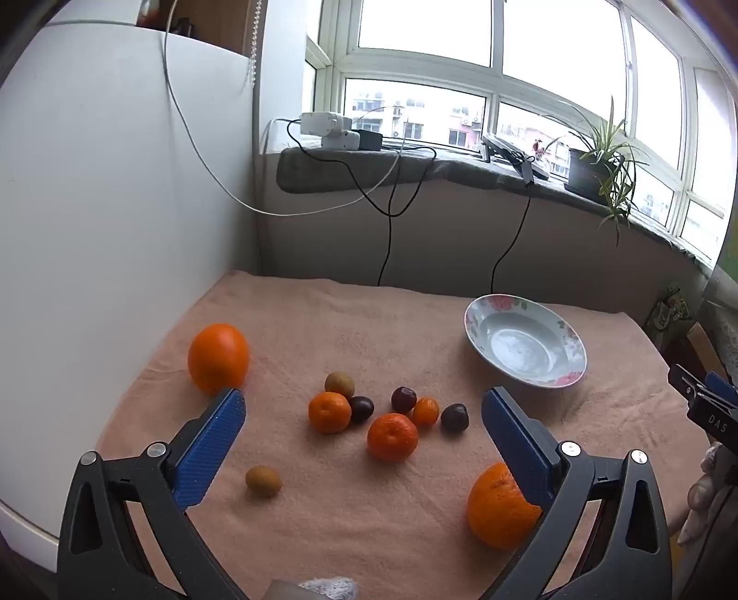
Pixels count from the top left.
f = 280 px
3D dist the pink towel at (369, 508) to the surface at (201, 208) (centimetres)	41
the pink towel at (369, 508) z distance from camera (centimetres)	18
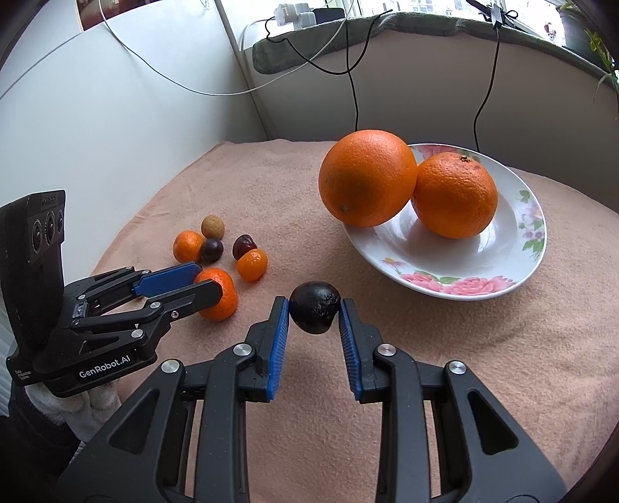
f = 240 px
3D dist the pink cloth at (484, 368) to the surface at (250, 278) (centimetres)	19
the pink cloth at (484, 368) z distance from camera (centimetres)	10
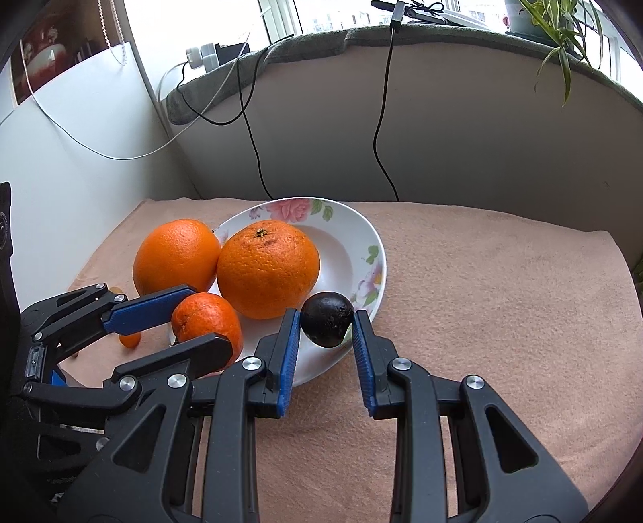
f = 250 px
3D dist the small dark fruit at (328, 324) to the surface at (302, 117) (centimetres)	34
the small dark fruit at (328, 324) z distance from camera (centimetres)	11
